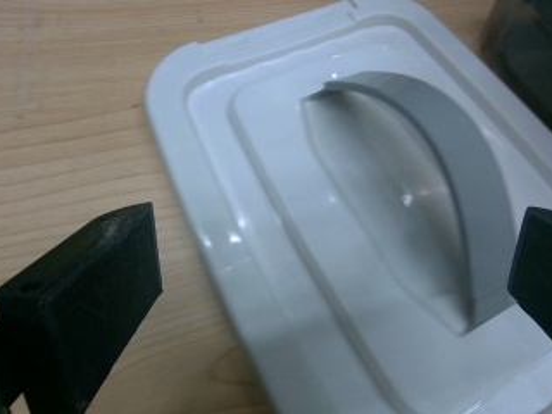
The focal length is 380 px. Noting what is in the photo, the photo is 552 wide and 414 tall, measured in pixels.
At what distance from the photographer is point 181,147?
0.567 ft

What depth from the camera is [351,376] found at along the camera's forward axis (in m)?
0.14

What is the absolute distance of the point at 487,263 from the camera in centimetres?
13.1

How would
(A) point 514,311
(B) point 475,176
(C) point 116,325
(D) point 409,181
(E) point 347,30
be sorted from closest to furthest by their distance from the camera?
(C) point 116,325 → (B) point 475,176 → (A) point 514,311 → (D) point 409,181 → (E) point 347,30

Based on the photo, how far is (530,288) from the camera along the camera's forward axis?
0.08m

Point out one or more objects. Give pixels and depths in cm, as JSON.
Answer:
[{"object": "white rectangular plastic lid", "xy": [349, 214], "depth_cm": 16.9}]

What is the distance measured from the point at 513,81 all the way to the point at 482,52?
0.085 ft

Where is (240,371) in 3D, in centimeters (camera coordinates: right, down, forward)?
(-1.3, 6.2, 14.2)

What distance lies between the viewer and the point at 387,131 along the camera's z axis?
0.19 meters

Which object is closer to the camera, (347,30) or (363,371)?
(363,371)

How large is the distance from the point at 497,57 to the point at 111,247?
23.2 cm

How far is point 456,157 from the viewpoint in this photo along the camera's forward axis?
0.13m

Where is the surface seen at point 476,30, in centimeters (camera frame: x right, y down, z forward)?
(12.3, -10.8, 22.0)

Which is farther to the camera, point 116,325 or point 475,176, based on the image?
point 475,176

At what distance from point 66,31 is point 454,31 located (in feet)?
0.75

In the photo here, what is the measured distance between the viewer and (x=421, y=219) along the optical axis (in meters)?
0.17

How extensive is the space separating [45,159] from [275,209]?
112mm

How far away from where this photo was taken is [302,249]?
0.531 feet
